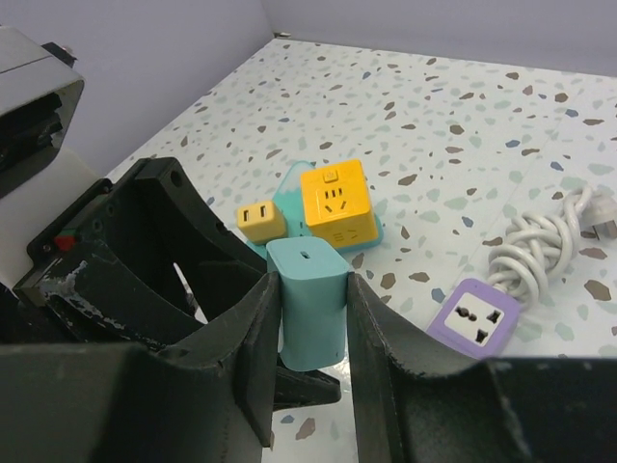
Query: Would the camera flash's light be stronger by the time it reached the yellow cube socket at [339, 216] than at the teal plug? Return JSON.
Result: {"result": "no"}
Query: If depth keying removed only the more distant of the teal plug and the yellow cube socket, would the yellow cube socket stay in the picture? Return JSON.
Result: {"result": "no"}
